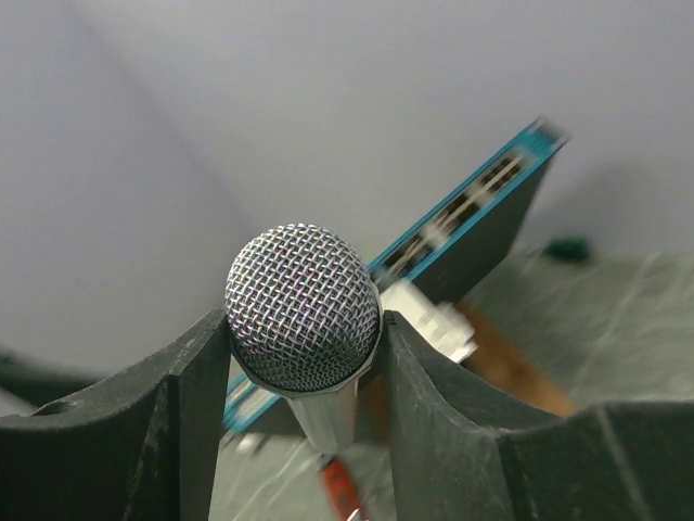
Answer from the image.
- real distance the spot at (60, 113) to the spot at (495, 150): 73 cm
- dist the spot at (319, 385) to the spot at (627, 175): 62 cm
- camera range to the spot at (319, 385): 13 cm
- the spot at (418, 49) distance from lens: 60 cm
